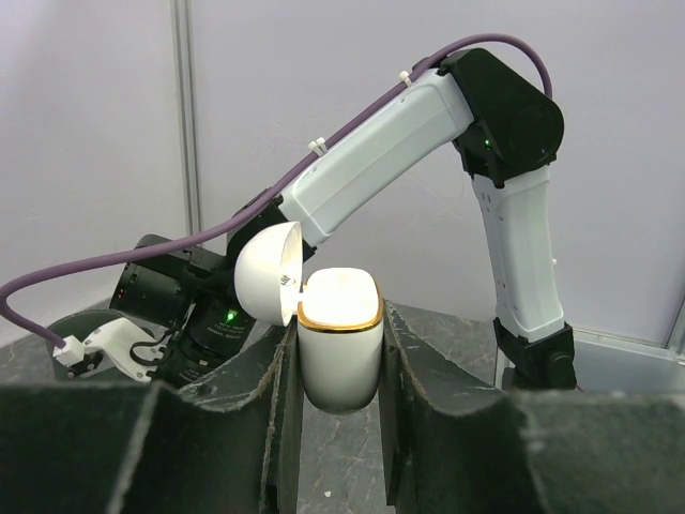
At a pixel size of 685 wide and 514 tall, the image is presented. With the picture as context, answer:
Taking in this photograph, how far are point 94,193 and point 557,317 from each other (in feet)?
2.577

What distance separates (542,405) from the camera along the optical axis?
0.110ft

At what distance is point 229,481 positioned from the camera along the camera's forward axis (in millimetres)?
56

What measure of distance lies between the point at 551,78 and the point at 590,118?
0.090 meters

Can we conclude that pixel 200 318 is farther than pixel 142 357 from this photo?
No

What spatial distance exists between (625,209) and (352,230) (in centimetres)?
49.2

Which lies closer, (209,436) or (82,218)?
(209,436)

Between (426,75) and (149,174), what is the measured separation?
2.351 feet

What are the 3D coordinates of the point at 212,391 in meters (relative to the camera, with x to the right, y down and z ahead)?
(-0.024, 0.024, 0.075)

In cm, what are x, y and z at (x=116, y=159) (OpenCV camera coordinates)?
(-44.5, -19.1, 79.6)

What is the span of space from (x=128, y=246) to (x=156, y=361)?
572 mm

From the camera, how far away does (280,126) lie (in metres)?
0.873

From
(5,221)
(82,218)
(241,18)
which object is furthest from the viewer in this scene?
(241,18)

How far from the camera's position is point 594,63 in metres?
0.652

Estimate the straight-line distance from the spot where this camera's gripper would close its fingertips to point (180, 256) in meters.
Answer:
0.233

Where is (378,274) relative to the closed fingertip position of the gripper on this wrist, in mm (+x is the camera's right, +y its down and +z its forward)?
(64, 15, 739)

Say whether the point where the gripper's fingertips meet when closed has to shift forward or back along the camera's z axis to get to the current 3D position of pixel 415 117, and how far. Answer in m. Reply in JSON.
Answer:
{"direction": "forward", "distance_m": 0.197}

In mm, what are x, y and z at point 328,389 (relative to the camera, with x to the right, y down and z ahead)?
(-5, 32, 104)

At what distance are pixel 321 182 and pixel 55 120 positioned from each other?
0.588 metres

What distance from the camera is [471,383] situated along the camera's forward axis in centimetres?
8.1

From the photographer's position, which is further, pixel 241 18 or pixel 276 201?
pixel 241 18

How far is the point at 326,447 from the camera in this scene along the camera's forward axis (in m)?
0.485

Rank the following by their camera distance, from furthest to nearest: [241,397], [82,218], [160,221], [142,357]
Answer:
[160,221]
[82,218]
[142,357]
[241,397]

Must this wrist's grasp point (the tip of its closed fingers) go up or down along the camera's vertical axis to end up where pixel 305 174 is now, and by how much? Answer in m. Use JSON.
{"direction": "up", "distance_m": 0.089}

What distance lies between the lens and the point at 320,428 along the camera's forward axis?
0.512 meters

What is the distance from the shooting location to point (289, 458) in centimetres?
9.0

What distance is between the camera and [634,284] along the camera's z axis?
725 mm
